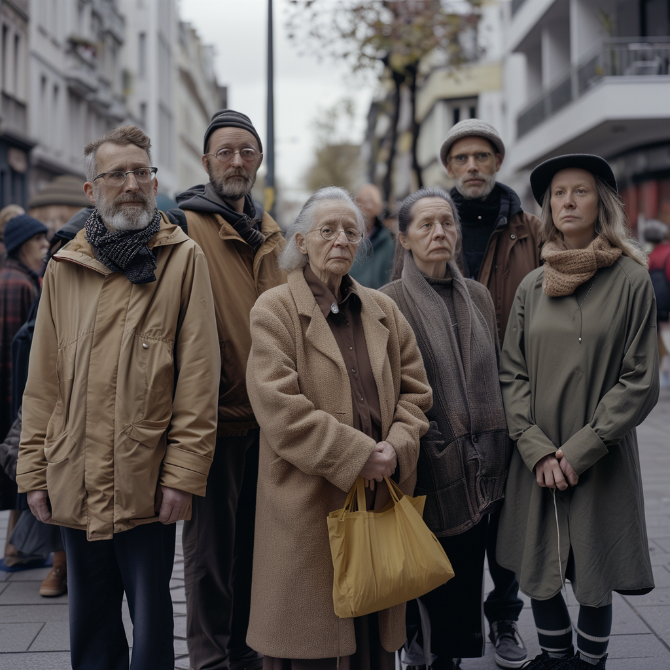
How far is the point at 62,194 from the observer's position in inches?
257

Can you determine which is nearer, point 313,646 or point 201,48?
point 313,646

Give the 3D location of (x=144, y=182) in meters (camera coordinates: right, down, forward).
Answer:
(-0.73, -0.59, 3.15)

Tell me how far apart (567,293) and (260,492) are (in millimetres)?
1489

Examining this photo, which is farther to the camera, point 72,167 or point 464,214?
point 72,167

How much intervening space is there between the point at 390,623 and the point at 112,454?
122 cm

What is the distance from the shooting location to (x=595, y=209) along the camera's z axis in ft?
11.3

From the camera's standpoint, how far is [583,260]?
11.0 feet

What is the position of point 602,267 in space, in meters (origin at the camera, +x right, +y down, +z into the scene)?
(1.11, -0.28, 3.39)

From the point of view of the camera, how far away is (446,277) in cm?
370

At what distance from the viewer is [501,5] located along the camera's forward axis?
32.7 metres

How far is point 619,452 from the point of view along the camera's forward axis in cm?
332

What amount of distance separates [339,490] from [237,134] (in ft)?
5.72

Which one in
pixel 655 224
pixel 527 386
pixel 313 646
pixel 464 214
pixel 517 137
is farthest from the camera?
pixel 517 137

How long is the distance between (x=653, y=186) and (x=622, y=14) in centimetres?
510

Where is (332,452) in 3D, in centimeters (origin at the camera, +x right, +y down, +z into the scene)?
(-1, 42, 289)

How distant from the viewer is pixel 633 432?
11.2 feet

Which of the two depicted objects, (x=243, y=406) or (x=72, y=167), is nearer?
(x=243, y=406)

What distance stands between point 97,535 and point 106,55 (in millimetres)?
40398

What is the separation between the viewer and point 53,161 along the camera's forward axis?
2930 cm

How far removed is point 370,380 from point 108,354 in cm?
97

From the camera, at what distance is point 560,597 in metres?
3.44

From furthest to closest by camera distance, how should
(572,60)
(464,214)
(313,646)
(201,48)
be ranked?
(201,48) > (572,60) > (464,214) > (313,646)
